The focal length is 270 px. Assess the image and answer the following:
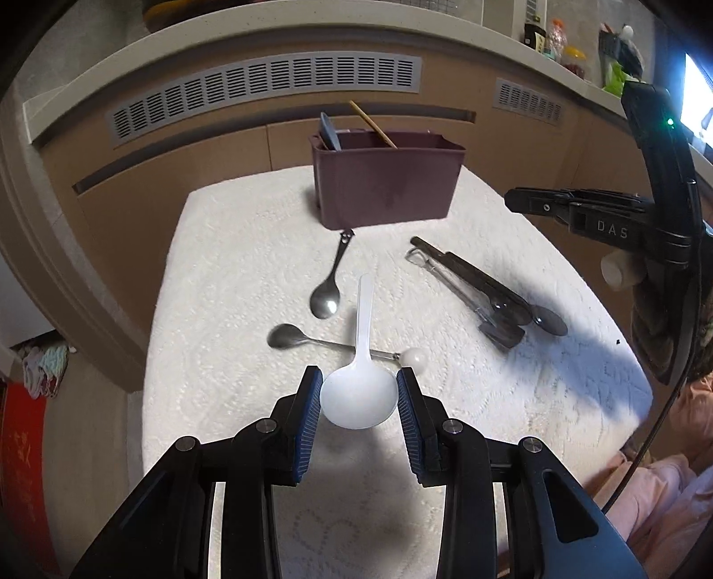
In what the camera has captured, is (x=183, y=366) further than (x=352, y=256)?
No

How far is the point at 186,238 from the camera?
32.3cm

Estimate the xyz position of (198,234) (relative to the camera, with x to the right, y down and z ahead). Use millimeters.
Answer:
(-221, -92, 327)

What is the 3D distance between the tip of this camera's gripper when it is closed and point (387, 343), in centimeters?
10.3

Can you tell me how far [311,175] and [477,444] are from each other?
1.547 ft

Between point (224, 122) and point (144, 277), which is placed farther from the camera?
point (144, 277)

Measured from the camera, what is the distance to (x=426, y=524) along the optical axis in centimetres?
13.4

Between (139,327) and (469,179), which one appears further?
(139,327)

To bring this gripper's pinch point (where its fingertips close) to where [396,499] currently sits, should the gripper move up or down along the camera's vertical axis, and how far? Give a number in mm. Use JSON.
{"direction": "down", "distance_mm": 99}

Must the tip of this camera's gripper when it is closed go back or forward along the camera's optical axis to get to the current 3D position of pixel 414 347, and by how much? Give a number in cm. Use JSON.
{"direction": "forward", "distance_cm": 9.6}

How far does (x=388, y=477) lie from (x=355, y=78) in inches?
21.87

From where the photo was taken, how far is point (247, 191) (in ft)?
1.322

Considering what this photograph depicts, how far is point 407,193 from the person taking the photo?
1.030 ft

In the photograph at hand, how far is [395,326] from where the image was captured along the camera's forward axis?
0.242m

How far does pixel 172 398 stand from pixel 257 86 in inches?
18.33

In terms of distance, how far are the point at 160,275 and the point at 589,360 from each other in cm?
80.6

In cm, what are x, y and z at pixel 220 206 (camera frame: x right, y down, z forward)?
(-21.5, -14.9, 37.4)

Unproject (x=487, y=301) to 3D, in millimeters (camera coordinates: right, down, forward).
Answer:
(136, 0, 265)

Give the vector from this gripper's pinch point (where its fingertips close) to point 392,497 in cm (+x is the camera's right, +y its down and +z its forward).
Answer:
(2.4, 9.7, 1.8)

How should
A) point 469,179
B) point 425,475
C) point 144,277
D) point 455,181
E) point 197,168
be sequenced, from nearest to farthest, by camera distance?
point 425,475, point 455,181, point 197,168, point 469,179, point 144,277

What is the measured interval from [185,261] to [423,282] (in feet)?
0.933

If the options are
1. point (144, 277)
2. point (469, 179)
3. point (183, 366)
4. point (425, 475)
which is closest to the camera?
point (425, 475)

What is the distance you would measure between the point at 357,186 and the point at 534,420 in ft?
0.971

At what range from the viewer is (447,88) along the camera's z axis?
1.345 ft

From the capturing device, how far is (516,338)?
234mm

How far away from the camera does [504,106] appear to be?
0.452m

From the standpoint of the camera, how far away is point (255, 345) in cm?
22.4
